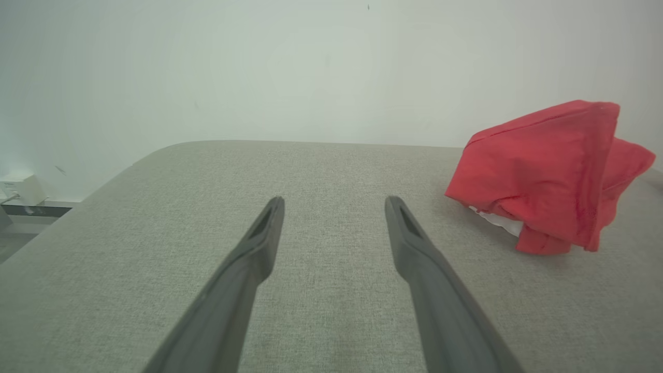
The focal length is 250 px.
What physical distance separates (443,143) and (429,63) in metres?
0.206

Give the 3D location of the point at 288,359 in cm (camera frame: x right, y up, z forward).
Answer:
(-3.0, -11.2, 17.0)

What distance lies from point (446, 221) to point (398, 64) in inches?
17.52

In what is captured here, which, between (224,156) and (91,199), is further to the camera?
(224,156)

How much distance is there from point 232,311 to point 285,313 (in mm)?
144

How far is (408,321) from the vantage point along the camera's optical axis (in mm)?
192

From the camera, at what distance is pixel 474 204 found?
24.7cm

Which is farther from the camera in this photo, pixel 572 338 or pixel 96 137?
pixel 96 137

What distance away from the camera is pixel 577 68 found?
0.568 meters

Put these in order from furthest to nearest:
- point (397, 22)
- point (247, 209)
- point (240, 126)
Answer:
point (240, 126), point (397, 22), point (247, 209)

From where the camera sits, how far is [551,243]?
0.224 meters

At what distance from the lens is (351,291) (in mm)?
208

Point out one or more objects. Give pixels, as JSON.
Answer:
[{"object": "small white box", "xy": [20, 188]}]

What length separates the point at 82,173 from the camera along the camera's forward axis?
0.704 metres

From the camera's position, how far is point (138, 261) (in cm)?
22.5

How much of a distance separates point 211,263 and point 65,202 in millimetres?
909

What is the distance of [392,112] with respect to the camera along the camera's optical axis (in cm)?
62.4

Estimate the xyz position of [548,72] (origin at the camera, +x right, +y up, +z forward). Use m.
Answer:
(0.520, 0.301, 0.574)
